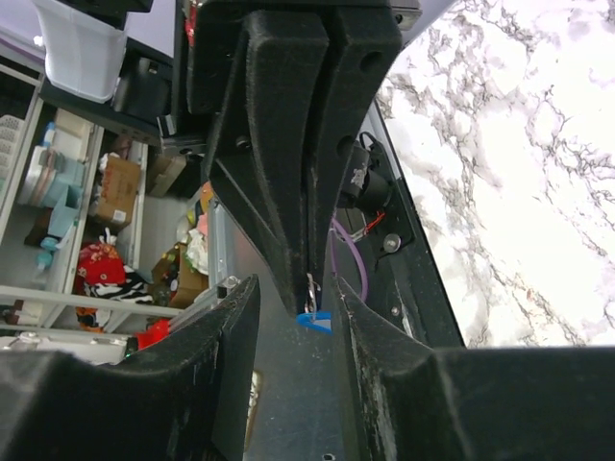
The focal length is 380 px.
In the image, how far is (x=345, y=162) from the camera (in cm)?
14.3

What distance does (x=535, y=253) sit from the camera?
0.424m

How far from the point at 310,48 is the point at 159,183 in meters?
2.673

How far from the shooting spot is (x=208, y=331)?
89 millimetres

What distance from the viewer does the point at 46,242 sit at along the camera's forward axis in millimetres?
2051

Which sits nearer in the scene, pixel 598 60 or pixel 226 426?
pixel 226 426

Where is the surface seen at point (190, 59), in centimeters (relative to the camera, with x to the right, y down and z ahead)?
(-3.6, -5.2, 11.2)

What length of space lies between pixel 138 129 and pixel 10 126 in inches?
91.84

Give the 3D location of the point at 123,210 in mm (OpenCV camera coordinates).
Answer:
(-1091, -127, 2194)

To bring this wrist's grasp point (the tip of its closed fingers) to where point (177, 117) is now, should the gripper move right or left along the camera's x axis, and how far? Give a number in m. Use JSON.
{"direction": "left", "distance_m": 0.049}

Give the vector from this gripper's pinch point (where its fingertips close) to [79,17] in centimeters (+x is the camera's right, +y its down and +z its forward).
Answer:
(-13.4, -15.0, 7.7)

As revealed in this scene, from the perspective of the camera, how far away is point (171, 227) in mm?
2546

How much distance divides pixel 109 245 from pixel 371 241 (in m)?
1.816

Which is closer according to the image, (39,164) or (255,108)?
(255,108)

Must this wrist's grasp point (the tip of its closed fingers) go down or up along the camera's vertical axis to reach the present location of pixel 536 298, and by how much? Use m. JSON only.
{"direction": "down", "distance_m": 0.053}

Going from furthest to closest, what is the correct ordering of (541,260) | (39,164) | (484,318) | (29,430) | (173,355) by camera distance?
(39,164)
(484,318)
(541,260)
(173,355)
(29,430)

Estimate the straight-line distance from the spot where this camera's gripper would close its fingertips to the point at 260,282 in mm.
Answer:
668

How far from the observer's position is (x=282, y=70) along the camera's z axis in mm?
105

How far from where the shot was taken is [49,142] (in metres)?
2.111

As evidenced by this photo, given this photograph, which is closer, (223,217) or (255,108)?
(255,108)

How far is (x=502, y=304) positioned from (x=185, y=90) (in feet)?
1.389

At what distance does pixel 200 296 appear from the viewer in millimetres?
2153

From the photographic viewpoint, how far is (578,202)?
40.5 centimetres

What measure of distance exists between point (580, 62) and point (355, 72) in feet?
1.538

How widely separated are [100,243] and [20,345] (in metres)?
1.211

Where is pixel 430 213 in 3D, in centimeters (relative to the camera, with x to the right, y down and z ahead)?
(17.3, -2.7, 53.9)

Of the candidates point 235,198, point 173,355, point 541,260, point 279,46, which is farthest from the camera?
point 541,260
